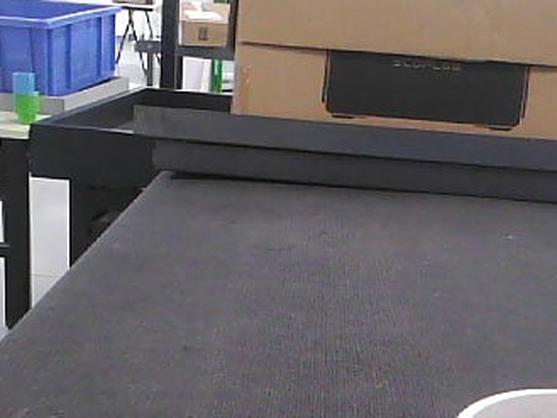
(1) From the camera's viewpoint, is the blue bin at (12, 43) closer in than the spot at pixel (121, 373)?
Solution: No
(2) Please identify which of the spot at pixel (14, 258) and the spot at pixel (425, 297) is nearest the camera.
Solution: The spot at pixel (425, 297)
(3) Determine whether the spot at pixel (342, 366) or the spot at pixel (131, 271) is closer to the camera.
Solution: The spot at pixel (342, 366)
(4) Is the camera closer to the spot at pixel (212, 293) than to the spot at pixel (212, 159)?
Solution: Yes
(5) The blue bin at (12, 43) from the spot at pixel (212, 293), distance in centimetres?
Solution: 111.6cm
